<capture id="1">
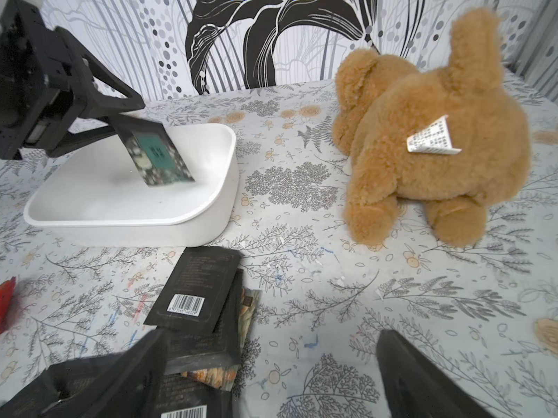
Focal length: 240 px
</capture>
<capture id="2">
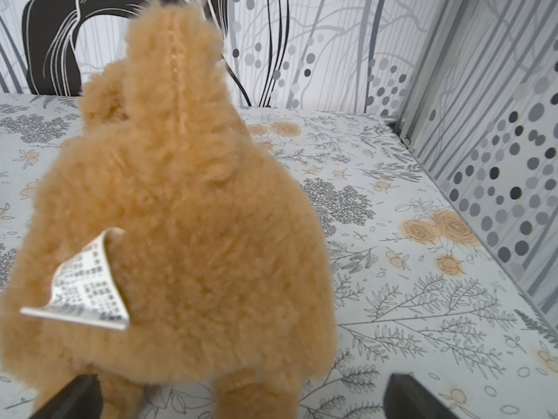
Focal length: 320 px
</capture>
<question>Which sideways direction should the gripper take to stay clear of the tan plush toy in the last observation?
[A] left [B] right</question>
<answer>[B] right</answer>
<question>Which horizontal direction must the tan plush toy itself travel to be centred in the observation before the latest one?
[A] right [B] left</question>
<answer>[B] left</answer>
